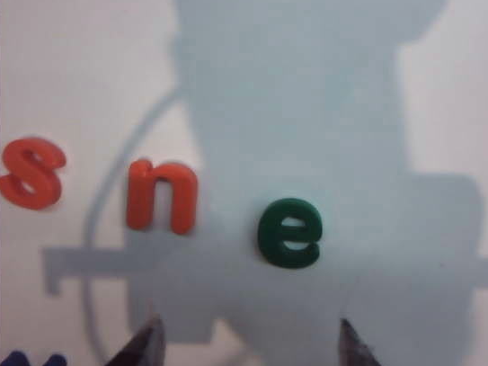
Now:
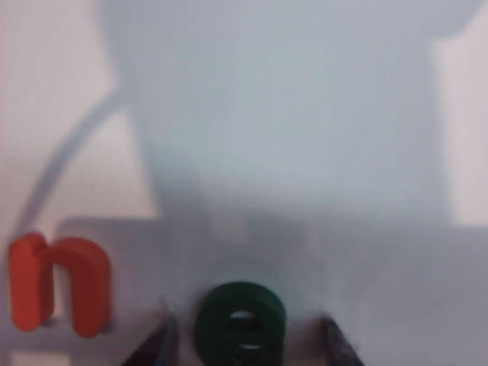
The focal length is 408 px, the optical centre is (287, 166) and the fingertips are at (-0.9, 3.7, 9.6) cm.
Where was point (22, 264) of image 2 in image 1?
[137, 179]
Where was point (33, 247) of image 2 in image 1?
[145, 168]
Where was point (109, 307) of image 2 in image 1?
[195, 215]
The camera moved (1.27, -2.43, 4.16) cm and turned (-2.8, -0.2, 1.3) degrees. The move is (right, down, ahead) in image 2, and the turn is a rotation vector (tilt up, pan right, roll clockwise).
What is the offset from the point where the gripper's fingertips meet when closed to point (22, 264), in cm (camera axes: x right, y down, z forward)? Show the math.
Match in image 1: (137, 179)
Lens distortion: small
With the camera's turn undone = (137, 179) rotated by (2.8, 0.2, -1.3) degrees = (139, 162)
Shift in x = 139 - 22 = 117 px
Pixels from centre = 139 - 287 = -148 px
Depth = (focal length * move right - pixels from centre * move ahead) / shift = (408 * 1.27 - (-148) * 4.16) / 117 = (518.16 - (-615.68)) / 117 = 1133.84 / 117 = 9.7 cm
Right of the camera = (x - centre x) * depth / focal length = (22 - 287) * 9.7 / 408 = -6.3 cm
Down from the camera = (y - centre y) * depth / focal length = (264 - 166) * 9.7 / 408 = 2.3 cm
From the fingertips = (right, down, depth) - fingertips = (-6.3, 2.3, 9.7) - (-0.9, 3.7, 9.6) = (-5.4, -1.4, 0.1) cm
Between the fingers? no
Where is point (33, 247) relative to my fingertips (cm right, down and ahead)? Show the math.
Match in image 1: (145, 168)
Lens distortion: small
With the camera's turn undone = (145, 168) rotated by (2.8, 0.2, -1.3) degrees = (146, 151)
Shift in x = 146 - 33 = 113 px
Pixels from centre = 146 - 287 = -141 px
Depth = (focal length * move right - pixels from centre * move ahead) / shift = (408 * 1.27 - (-141) * 4.16) / 113 = (518.16 - (-586.56)) / 113 = 1104.72 / 113 = 9.8 cm
Right of the camera = (x - centre x) * depth / focal length = (33 - 287) * 9.8 / 408 = -6.1 cm
Down from the camera = (y - centre y) * depth / focal length = (247 - 166) * 9.8 / 408 = 1.9 cm
From the fingertips = (right, down, depth) - fingertips = (-6.1, 1.9, 9.8) - (-0.9, 3.7, 9.6) = (-5.2, -1.8, 0.2) cm
Between the fingers? no
